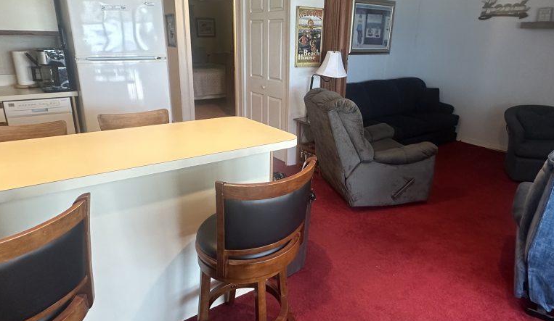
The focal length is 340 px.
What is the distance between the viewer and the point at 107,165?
1245 mm

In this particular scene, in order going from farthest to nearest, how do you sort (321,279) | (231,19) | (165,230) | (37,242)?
(231,19) → (321,279) → (165,230) → (37,242)

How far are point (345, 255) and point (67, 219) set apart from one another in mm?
1898

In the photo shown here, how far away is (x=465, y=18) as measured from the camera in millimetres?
4671

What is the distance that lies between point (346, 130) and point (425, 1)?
366 centimetres

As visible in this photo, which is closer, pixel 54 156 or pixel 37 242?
pixel 37 242

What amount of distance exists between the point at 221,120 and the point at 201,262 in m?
0.84

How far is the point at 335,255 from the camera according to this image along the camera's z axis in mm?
2405

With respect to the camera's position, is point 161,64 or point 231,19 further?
point 231,19

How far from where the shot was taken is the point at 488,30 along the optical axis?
14.7ft

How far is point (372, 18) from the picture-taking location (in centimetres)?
473

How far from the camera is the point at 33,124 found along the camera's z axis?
1.78 m

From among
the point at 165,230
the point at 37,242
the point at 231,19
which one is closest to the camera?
the point at 37,242

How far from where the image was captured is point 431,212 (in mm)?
2993

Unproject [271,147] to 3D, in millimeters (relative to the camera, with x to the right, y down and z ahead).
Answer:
(-20, -62, 1562)

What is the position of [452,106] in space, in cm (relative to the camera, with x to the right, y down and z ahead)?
(271, -83, 502)

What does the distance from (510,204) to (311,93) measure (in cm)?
218

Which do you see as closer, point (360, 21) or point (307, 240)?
point (307, 240)

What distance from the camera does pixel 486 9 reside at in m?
4.42

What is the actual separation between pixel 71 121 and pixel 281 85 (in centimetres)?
212

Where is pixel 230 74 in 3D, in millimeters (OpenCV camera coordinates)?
(-958, -1836, 7256)

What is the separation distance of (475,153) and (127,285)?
15.1 ft

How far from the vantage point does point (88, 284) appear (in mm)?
1077
